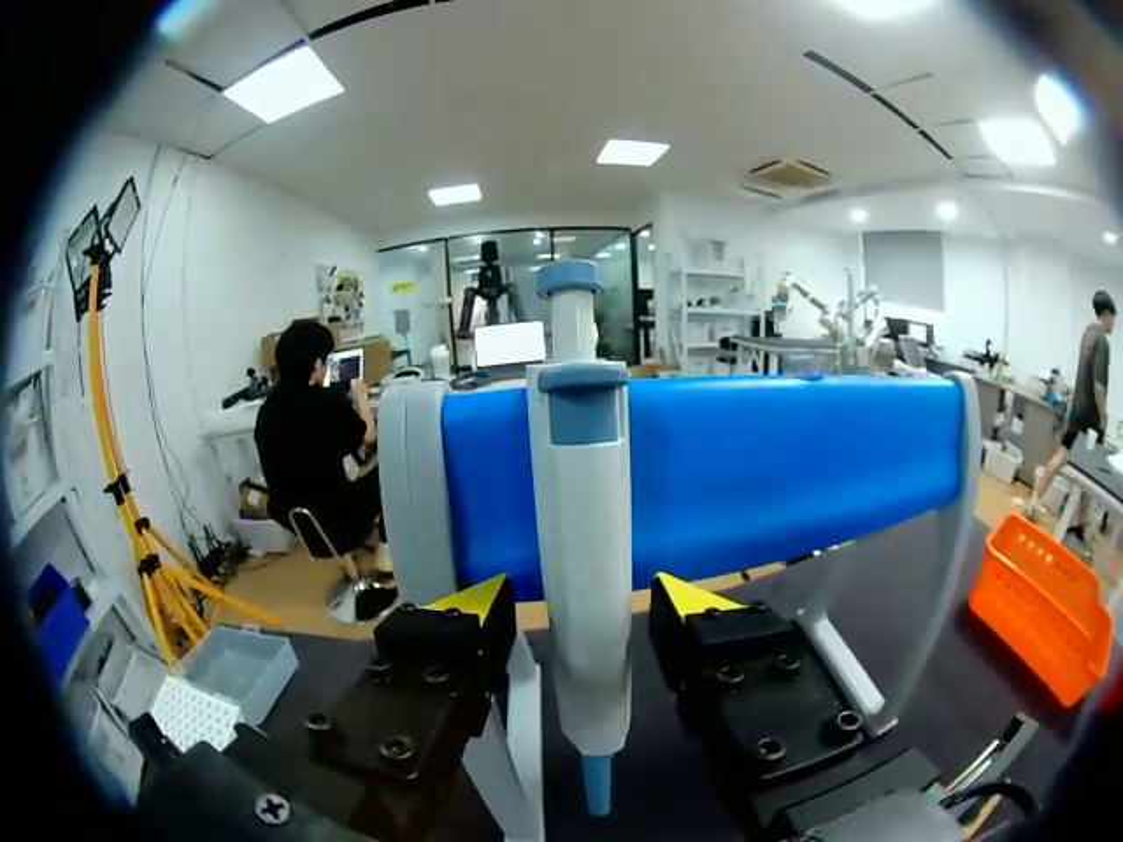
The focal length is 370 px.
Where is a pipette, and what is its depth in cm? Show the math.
Location: (583, 509)
Opposite edges: (540, 541), (631, 538)
Span in pixels = √((631 - 540)² + (541 - 538)²) = 91 px
True span ≈ 2.1 cm
Depth = focal length × true span / span in pixels = 370 × 2.1 / 91 = 8.5 cm
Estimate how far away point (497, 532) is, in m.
0.109
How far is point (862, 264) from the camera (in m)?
4.254
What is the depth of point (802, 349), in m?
2.680
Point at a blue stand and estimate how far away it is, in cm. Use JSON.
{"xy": [772, 476], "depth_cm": 11.5}
